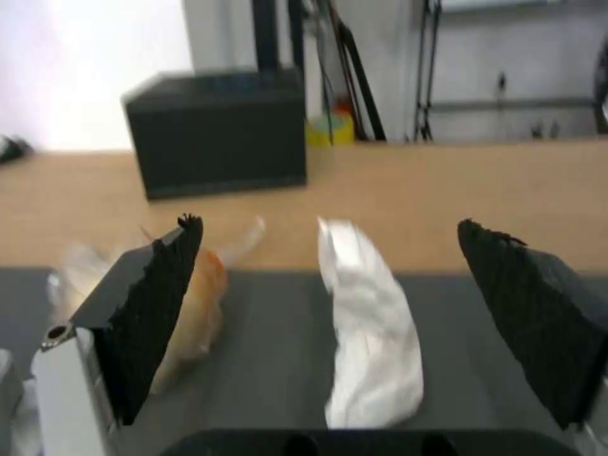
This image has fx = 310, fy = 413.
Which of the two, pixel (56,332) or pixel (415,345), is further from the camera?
Farther: pixel (415,345)

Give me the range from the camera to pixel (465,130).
The camera is 2566 millimetres from pixel (465,130).

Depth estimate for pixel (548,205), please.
The depth is 339 millimetres.

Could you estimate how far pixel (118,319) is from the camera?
73 millimetres or so.

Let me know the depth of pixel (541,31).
The depth is 2243 millimetres.

